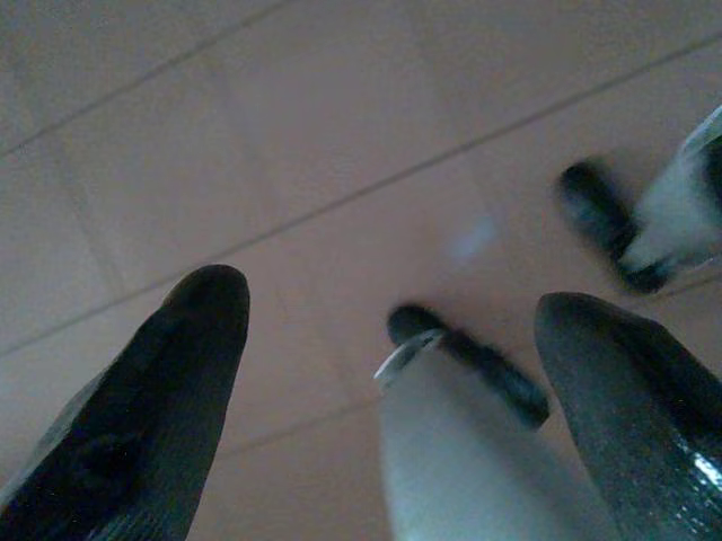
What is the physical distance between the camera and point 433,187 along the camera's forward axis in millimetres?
637

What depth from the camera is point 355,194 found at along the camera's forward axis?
0.654m

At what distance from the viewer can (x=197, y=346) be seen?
7.3cm

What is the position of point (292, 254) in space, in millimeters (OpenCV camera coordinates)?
(-104, -19, 679)

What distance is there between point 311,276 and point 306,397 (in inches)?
7.45

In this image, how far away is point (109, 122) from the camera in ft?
2.295

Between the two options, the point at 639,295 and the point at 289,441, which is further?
the point at 289,441

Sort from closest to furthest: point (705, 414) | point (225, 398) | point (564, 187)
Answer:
1. point (705, 414)
2. point (225, 398)
3. point (564, 187)

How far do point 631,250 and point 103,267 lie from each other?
76.6 cm

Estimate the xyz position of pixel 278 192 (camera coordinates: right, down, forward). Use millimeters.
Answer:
(-125, -110, 670)

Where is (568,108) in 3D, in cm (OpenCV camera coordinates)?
(27.3, -21.0, 60.2)

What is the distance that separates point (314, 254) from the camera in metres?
0.674

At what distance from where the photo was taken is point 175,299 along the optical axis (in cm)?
8.0

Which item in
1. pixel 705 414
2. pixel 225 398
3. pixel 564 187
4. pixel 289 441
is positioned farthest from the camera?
pixel 289 441

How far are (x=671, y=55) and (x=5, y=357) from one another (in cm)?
112.2

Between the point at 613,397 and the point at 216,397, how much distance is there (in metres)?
0.066

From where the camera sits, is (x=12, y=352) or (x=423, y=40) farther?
(x=12, y=352)

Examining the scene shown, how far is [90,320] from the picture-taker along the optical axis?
2.450ft

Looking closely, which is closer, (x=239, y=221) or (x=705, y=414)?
(x=705, y=414)

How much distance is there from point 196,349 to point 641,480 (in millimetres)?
70

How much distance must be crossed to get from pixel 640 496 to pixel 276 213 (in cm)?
64.1

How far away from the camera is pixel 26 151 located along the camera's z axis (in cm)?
73.1

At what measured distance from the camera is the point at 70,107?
0.708 m
